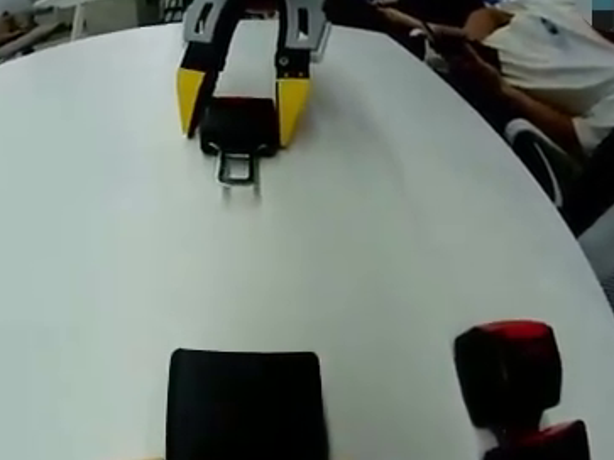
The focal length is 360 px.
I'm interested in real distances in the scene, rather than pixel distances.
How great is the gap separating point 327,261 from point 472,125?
269mm

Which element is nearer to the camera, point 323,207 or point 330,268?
point 330,268

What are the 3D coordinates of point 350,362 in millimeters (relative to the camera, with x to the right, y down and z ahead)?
(20, 54, 143)

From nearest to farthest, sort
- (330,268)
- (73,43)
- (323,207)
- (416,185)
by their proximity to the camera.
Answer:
1. (330,268)
2. (323,207)
3. (416,185)
4. (73,43)

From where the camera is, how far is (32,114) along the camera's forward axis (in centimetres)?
25.9

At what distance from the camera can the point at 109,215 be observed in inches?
7.00

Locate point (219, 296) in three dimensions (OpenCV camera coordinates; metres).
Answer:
(-0.039, 0.029, 0.154)

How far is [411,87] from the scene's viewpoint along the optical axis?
382 mm

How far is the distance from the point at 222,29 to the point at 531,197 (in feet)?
0.92

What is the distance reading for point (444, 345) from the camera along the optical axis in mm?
157

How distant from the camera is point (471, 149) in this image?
0.30 m

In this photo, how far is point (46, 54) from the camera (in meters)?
0.39

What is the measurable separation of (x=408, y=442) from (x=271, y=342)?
0.234 ft

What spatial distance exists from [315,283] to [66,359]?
0.12 meters

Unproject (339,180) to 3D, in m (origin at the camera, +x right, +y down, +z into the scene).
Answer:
(0.021, -0.032, 0.227)

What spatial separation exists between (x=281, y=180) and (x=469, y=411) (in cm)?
16.2

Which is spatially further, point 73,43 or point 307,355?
point 73,43

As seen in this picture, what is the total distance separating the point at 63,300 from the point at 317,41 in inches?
8.59

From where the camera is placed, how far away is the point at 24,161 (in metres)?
0.21

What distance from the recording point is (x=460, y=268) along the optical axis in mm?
194

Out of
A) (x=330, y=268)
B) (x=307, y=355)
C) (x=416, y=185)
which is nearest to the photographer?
(x=307, y=355)

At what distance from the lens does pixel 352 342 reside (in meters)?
0.15

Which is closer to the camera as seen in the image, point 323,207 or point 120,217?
point 120,217
